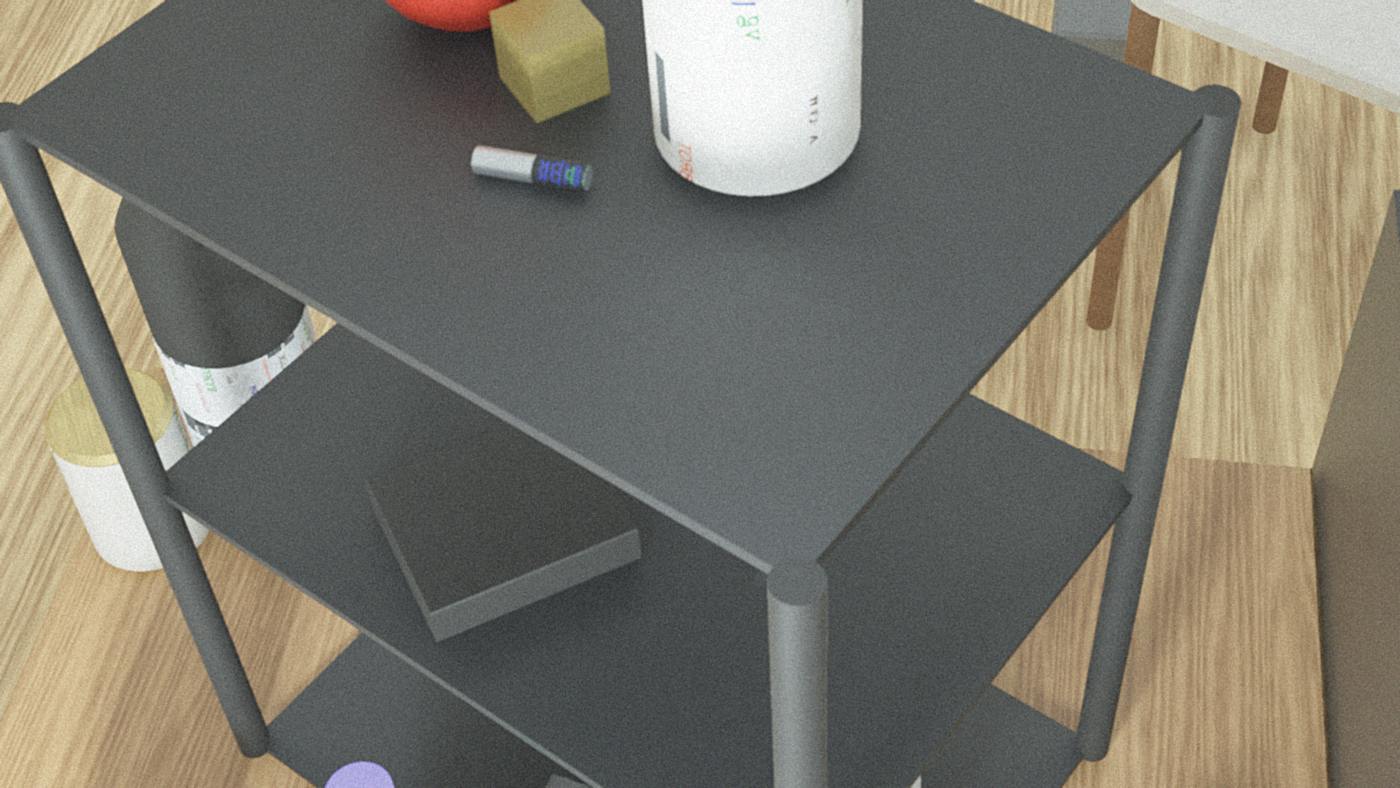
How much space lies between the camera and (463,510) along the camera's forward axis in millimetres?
915

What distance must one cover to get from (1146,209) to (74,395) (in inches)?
56.12

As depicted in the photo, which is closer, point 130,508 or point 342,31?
point 342,31

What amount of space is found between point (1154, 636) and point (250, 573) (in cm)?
53.8

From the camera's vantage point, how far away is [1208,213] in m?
0.793

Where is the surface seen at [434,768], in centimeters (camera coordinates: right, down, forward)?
(-14.7, 20.8, 112.0)

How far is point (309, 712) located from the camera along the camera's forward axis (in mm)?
1147

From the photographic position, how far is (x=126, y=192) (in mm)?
757

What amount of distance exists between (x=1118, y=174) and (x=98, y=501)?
0.677m

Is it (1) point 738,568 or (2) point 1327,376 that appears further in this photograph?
(2) point 1327,376

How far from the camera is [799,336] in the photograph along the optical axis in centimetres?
69.2

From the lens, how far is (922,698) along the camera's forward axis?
86.5cm

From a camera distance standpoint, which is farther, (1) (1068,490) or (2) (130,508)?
(2) (130,508)

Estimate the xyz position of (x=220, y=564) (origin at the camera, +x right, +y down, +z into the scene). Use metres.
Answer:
(-0.291, 0.104, 1.226)

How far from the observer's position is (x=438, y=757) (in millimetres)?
1124

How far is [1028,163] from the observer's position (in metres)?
0.743

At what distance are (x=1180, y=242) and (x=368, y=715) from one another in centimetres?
56.3
